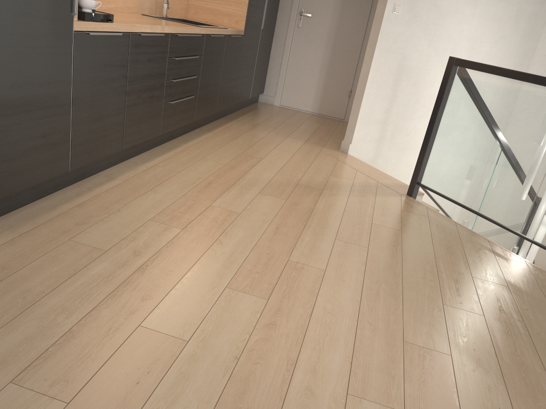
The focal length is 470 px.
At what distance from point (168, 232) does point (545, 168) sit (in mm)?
2106

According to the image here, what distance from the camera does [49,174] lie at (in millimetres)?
2282

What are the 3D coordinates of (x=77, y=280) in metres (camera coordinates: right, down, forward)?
(-0.73, 0.29, 1.77)

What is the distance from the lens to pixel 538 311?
2.21 meters

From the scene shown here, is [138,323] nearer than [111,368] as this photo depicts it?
No

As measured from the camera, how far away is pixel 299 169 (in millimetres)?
3611

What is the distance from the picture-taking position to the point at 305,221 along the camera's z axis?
2695 millimetres

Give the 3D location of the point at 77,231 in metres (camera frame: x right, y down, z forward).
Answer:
(-0.87, 0.12, 2.11)

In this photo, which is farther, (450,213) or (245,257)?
(450,213)

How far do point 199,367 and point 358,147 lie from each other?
10.6 feet

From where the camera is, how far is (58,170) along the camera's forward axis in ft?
7.69

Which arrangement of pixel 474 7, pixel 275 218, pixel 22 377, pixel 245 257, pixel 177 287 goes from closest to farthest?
pixel 22 377
pixel 177 287
pixel 245 257
pixel 275 218
pixel 474 7

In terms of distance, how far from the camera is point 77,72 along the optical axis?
2288 millimetres

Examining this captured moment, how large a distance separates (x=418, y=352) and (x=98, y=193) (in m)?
1.77

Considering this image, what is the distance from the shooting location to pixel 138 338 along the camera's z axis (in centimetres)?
154

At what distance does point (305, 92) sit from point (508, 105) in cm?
324

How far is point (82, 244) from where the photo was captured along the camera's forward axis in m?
2.02

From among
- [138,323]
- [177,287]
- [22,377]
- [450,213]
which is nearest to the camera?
[22,377]

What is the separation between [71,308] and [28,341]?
0.20 metres

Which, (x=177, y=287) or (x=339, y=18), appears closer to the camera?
(x=177, y=287)

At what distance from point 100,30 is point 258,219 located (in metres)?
1.26

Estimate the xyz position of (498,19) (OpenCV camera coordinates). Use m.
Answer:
(2.19, -1.80, 4.59)

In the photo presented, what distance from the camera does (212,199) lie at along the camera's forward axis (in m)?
2.74
